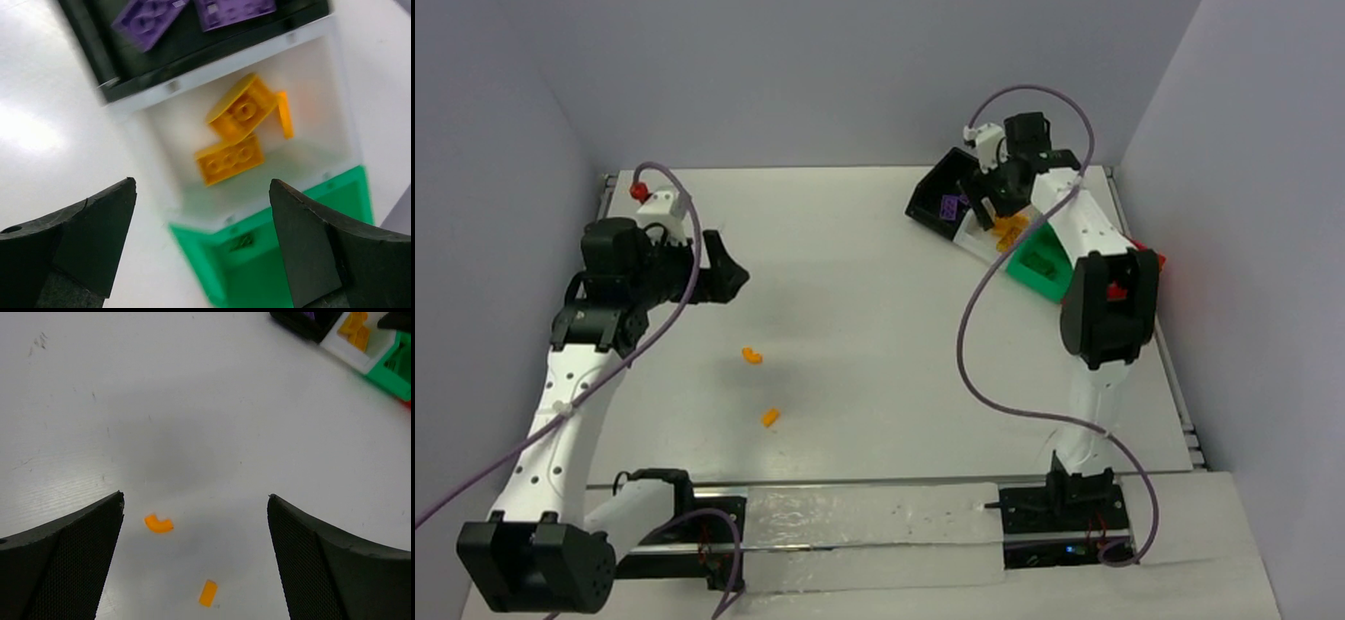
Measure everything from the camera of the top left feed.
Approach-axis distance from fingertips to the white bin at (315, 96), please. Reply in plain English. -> The approach depth from the fingertips to the white bin at (315, 96) is about 3.8 in.
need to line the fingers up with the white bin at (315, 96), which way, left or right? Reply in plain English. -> From the hand's current position, the white bin at (315, 96) is to the right.
